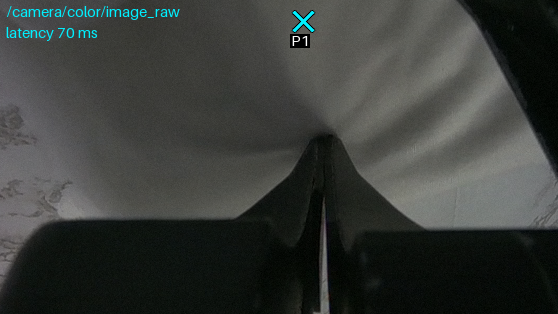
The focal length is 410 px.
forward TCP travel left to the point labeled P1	8 mm
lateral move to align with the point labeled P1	left by 5 mm
